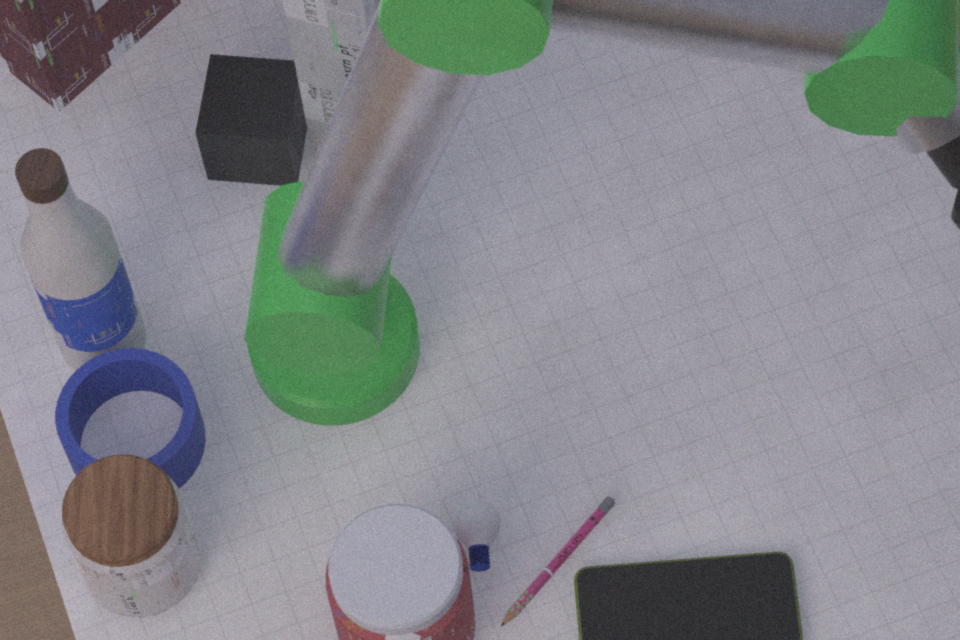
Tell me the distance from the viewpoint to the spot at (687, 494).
around 1.77 metres
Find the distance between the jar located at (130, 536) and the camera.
around 1.66 metres
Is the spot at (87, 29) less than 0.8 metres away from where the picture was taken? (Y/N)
N
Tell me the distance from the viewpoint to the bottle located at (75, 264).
around 1.69 metres
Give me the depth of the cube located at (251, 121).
around 1.84 metres
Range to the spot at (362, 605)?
around 1.62 metres
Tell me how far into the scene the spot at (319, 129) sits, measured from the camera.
around 1.86 metres
